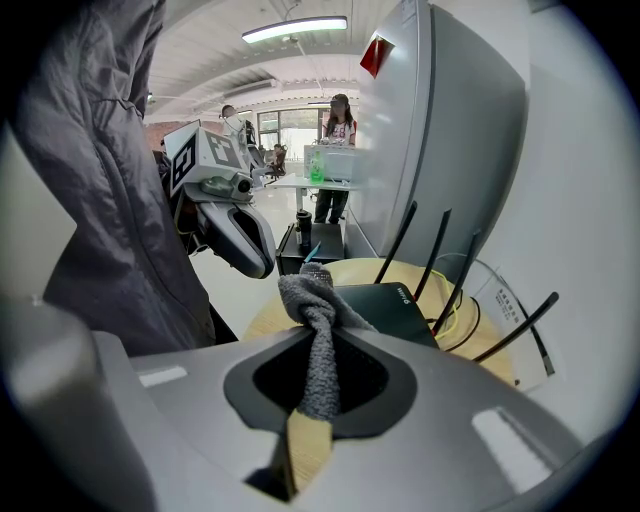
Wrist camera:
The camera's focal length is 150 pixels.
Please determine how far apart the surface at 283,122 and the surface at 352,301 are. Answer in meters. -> 5.527 meters
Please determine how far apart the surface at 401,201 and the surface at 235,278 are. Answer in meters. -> 1.402 meters
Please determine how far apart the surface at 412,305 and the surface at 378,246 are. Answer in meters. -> 0.269 meters
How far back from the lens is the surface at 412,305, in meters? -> 0.261 meters
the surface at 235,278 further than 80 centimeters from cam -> Yes
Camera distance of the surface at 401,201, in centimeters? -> 38.3 centimeters
